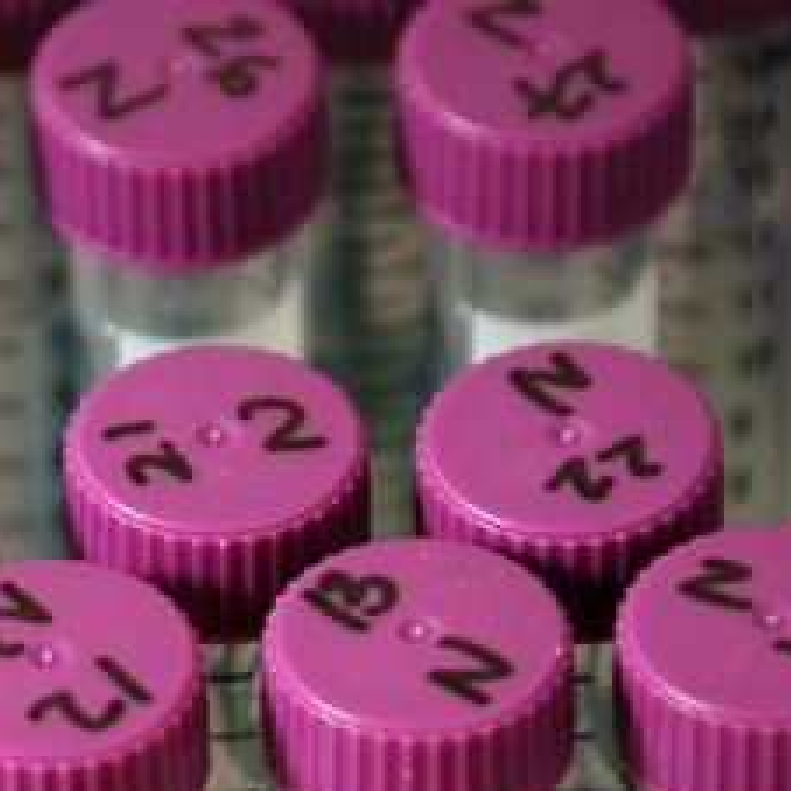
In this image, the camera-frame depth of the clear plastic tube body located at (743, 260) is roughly 17.8 inches.
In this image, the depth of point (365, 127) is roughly 18.0 inches.
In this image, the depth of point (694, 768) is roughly 15.2 inches.
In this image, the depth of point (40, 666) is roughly 15.4 inches.
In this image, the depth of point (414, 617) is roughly 15.5 inches.
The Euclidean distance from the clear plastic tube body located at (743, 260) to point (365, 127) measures 1.2 inches.
